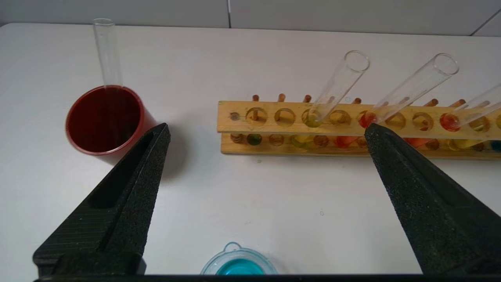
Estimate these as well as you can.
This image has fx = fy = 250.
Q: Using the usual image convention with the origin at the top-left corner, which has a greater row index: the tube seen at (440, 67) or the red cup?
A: the red cup
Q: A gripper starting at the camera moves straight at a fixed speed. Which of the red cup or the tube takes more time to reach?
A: the red cup
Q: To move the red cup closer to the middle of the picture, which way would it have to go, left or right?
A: right
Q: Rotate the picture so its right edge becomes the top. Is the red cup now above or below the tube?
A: below
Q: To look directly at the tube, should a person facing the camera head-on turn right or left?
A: left
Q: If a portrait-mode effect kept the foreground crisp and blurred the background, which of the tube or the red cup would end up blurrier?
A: the red cup
